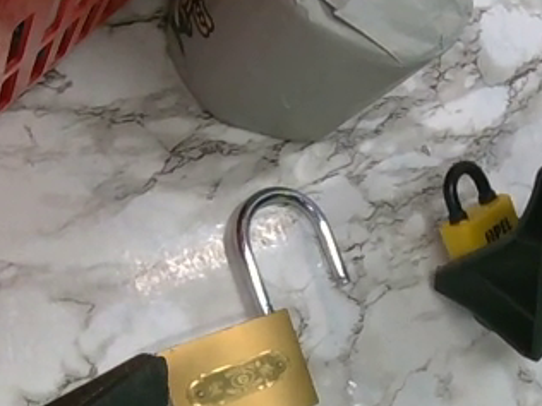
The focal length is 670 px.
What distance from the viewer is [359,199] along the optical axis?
0.38 m

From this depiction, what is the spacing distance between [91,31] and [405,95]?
6.95 inches

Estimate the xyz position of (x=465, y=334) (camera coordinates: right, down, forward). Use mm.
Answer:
(114, 77, 379)

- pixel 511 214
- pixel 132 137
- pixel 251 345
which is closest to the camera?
pixel 251 345

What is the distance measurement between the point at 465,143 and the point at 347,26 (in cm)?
18.1

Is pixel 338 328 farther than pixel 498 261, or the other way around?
pixel 338 328

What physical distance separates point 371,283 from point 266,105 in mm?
112

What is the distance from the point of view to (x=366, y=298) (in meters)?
0.36

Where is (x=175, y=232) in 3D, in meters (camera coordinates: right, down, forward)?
(-0.044, 0.015, 0.335)

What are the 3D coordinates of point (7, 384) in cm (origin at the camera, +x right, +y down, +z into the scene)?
(-10.8, 7.6, 29.2)

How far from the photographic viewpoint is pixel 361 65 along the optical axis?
277 millimetres

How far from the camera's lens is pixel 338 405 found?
34.0 centimetres

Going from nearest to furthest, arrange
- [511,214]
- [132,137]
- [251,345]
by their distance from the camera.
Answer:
[251,345], [132,137], [511,214]

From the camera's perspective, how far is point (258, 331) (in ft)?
1.05

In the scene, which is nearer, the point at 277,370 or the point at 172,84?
the point at 277,370

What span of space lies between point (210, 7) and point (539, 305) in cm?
19.6

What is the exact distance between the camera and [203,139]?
35.2cm

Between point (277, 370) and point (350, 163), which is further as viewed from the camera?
point (350, 163)

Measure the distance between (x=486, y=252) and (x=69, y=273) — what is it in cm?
19.6

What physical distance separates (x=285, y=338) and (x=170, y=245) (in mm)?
70

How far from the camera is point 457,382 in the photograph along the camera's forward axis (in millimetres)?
368

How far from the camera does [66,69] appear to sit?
1.106 feet

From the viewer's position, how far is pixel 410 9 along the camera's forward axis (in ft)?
0.88
